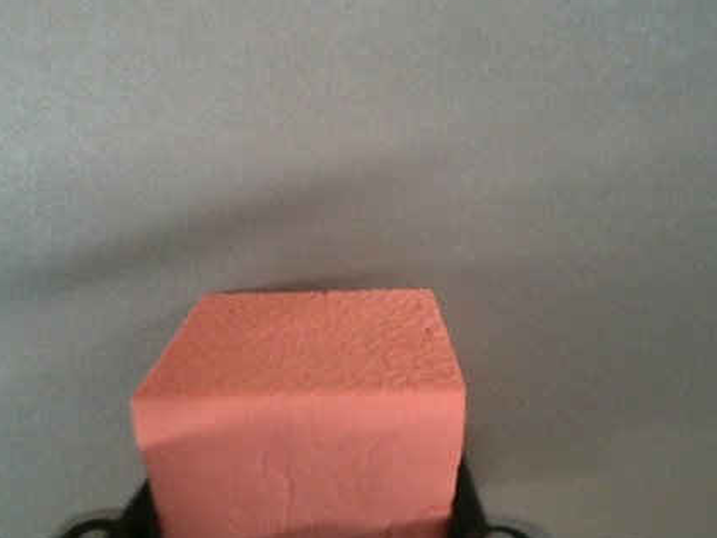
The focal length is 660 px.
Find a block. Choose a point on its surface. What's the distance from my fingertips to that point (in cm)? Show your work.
Where the fingertips would meet: pixel (315, 503), depth ≈ 16.4 cm
Block: pixel (301, 415), depth ≈ 11.7 cm
Forward = object depth - fingertip depth = 11.7 - 16.4 = -4.7 cm
Right of the fingertips ≈ 0.1 cm
Down from the fingertips ≈ -3.4 cm
Straight-line distance = √(forward² + right² + down²) = √((-4.7)² + 0.1² + (-3.4)²) = 5.8 cm
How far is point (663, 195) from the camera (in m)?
0.161
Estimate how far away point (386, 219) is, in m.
0.164
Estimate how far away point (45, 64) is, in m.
0.155
